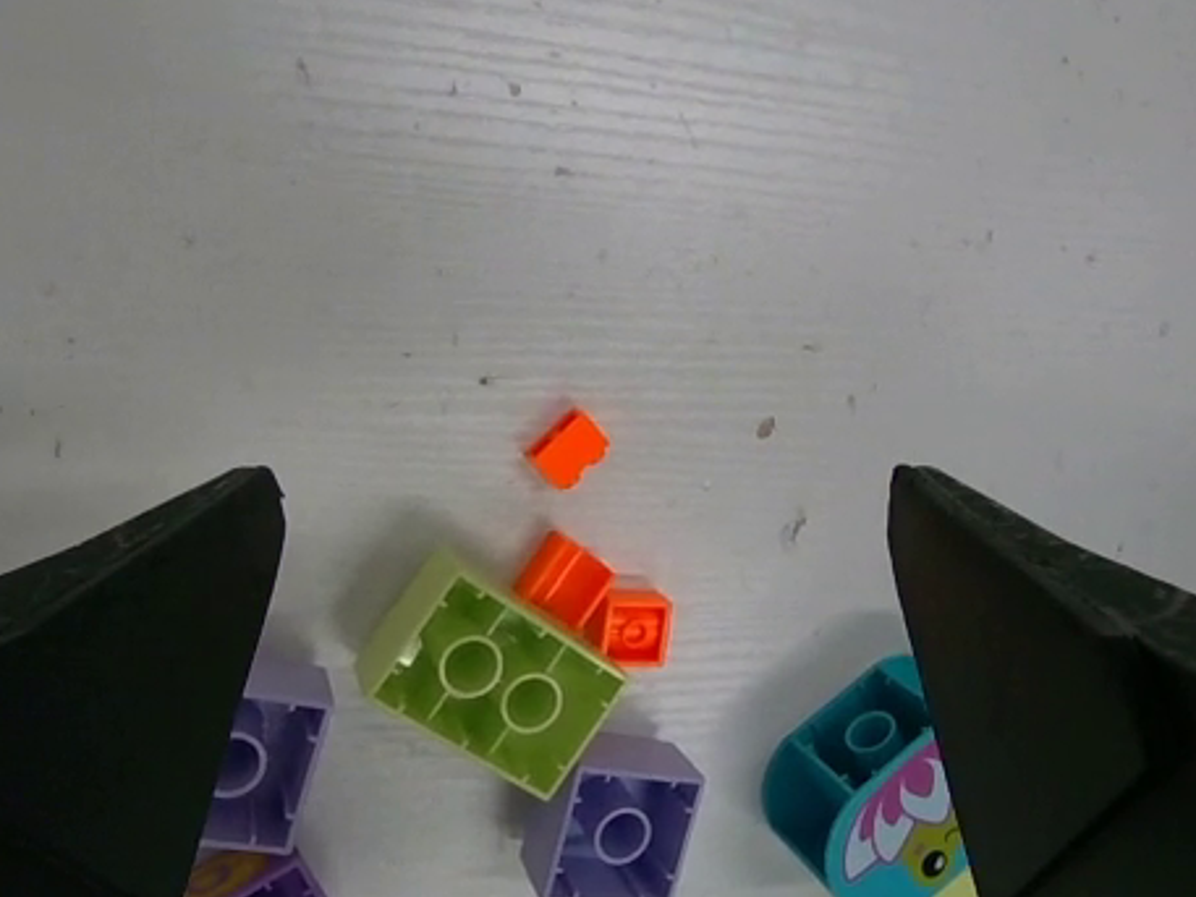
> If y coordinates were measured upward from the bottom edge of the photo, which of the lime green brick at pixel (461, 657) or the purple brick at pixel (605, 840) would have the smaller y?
the purple brick
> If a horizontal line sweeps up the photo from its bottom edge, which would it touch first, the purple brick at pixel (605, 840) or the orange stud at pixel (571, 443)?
the purple brick
